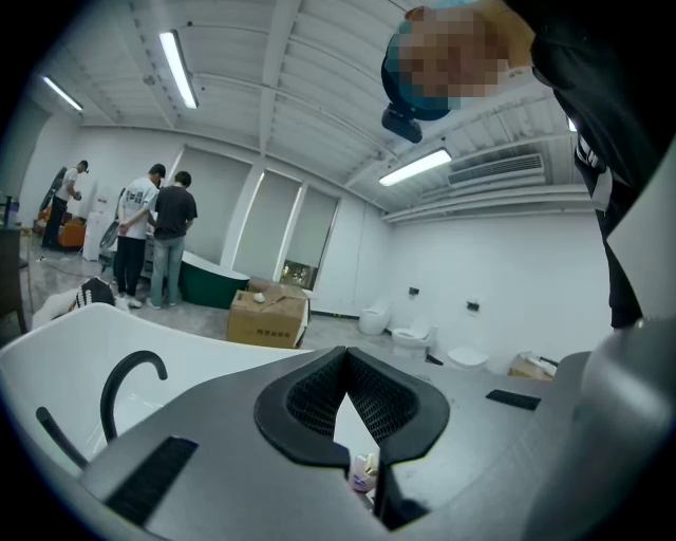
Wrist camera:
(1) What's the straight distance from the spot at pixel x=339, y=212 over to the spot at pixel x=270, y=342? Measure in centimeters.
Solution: The distance is about 271.1 centimeters.
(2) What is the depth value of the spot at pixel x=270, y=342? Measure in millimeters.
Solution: Maybe 1517 millimeters.
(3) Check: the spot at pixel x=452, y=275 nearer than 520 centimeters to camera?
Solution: Yes
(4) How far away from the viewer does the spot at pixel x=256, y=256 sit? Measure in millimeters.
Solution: Close to 2693 millimeters.
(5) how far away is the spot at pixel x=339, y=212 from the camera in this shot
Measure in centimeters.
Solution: 324.3 centimeters, roughly.
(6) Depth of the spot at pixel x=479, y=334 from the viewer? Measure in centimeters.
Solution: I'd estimate 170.4 centimeters.
